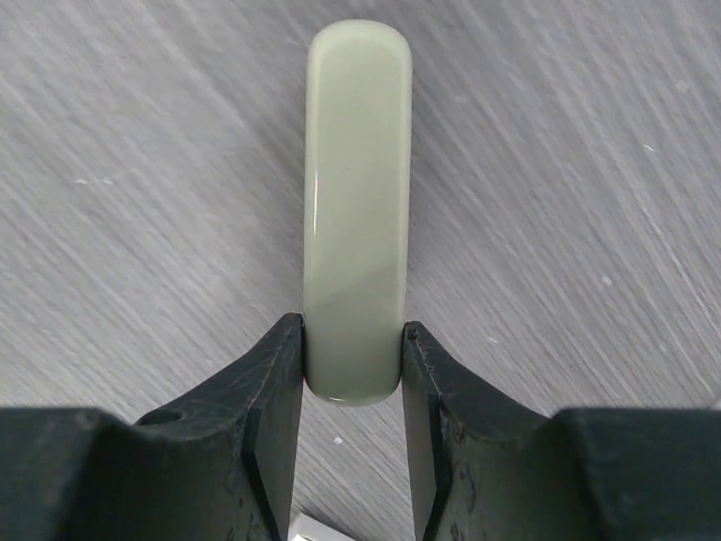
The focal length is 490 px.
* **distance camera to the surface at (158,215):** 7.0 inches
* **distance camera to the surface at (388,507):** 8.7 inches
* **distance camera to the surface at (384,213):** 5.2 inches
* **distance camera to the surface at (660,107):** 7.2 inches
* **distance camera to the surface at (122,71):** 6.4 inches
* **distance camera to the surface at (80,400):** 7.6 inches
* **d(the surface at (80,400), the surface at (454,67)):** 7.6 inches
